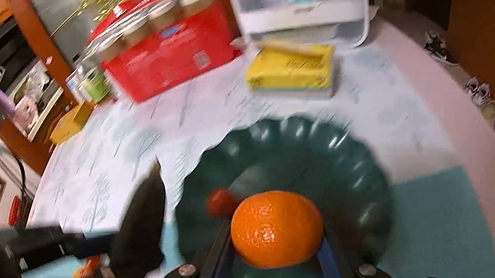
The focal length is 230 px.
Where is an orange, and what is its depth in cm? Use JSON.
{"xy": [277, 229], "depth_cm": 9.3}
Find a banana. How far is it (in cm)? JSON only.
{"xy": [144, 223], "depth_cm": 12.6}
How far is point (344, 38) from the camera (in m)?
0.403
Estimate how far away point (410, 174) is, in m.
0.240
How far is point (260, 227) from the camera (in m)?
0.095
